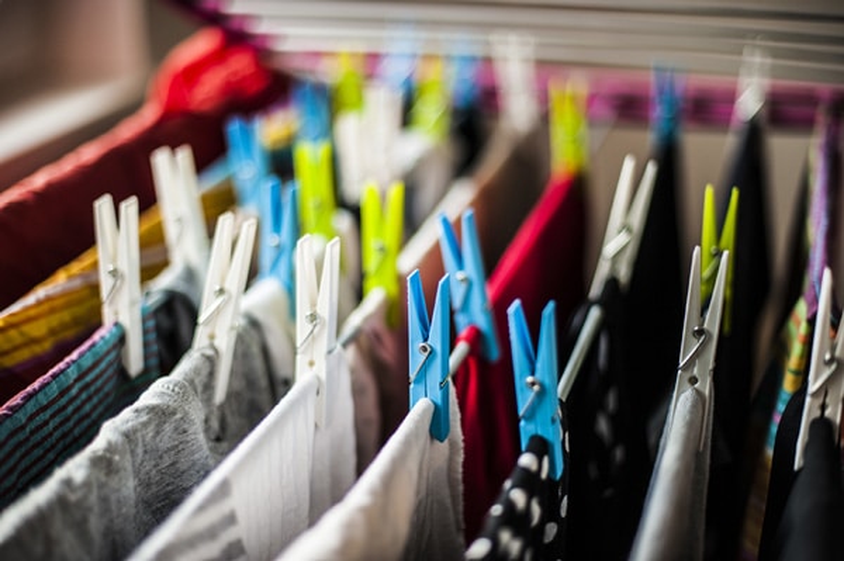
If you stretched a string from the yellow clothespin at (718,249) straight to the blue clothespin at (538,381), how long would it be?
=> 11.8 cm.
In this picture, how far from the camera is the blue clothespin at (538,381)?
=> 57.9 cm.
How far into the scene is the yellow clothespin at (718,249), counting from the camera?
=> 63.4 cm.
I'd like to know which is nearer the camera: point (594,101) or point (87,288).
=> Point (87,288).
Please report the distance between the lens and point (241,93).
=> 91.1 cm.
what is distance of point (480,101) to the camera
=> 93.3 cm.
For the log: distance between point (480,101) and point (594,101)?
=> 7.9 cm.
